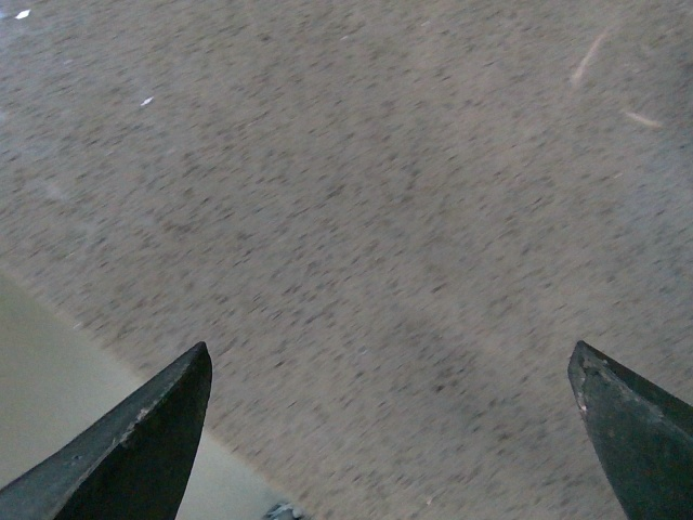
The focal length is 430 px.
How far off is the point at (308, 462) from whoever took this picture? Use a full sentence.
The range from the camera to the point at (308, 462) is 18.6 cm.

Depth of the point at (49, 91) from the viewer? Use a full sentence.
The point at (49, 91) has a depth from the camera of 22.8 cm.

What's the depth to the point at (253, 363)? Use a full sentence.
The point at (253, 363) appears at a camera distance of 19.5 cm.

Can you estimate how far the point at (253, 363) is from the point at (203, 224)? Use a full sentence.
Measured in 3D, the distance from the point at (203, 224) to the point at (253, 363) is 7.1 cm.

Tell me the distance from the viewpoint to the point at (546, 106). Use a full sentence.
The scene depth at the point at (546, 106) is 22.2 cm.

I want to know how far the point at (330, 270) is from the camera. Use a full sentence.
Along the camera's viewing axis, the point at (330, 270) is 20.4 cm out.

